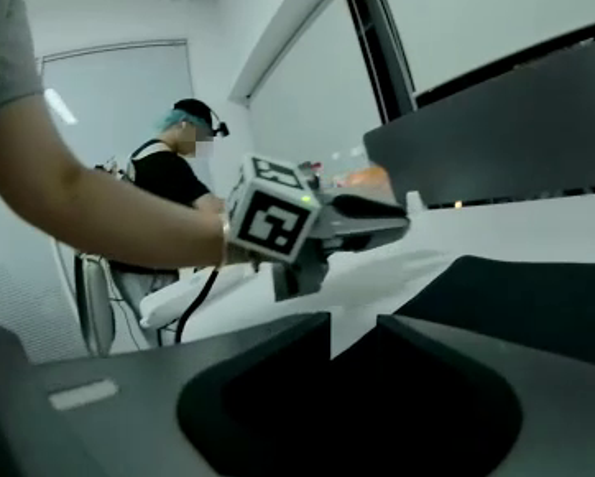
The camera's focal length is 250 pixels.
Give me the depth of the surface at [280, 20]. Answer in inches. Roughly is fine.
38 inches
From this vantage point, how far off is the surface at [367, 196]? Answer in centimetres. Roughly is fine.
30 centimetres
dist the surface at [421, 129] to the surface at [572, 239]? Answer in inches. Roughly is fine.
16 inches
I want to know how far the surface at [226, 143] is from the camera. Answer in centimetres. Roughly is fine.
177 centimetres
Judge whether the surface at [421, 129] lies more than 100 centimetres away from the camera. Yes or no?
no
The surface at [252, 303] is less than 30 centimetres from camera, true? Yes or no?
no
